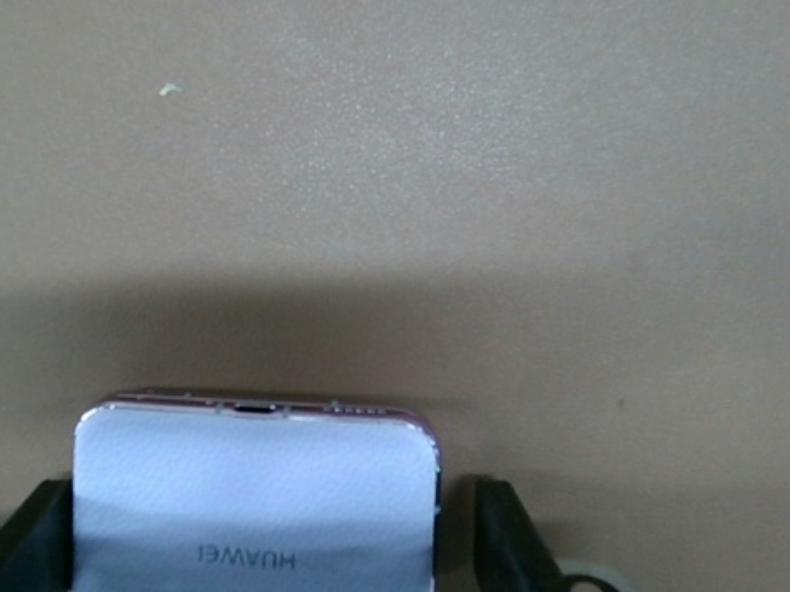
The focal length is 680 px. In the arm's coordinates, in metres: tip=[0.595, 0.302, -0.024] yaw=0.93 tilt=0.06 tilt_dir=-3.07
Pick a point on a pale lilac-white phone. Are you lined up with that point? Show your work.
Pale lilac-white phone: at (247, 525)
Going straight down, the gripper lands at: (277, 496)
Gap right in the image ≈ -0.002 m
Gap up in the image ≈ 0.008 m (measured parallel to the ground, though from here the point appears below the landing spot)
Image right, in the arm's axes = (cos(yaw), sin(yaw)) = (cos(0.93), sin(0.93)) = (0.598, 0.802)
Image up, in the arm's axes = (-sin(yaw), cos(yaw)) = (-0.802, 0.598)
Move = gap right * image right + gap up * image up = -0.002 * (0.598, 0.802) + 0.008 * (-0.802, 0.598) = (-0.008, 0.003) m
Target = tip + move = (0.595, 0.302) + (-0.008, 0.003) = (0.587, 0.305) m
Length of the move = sqrt((-0.008)^2 + 0.003^2) = 0.009 m
Lined up (within 0.02 m)? 0.009 < 0.02, so yes
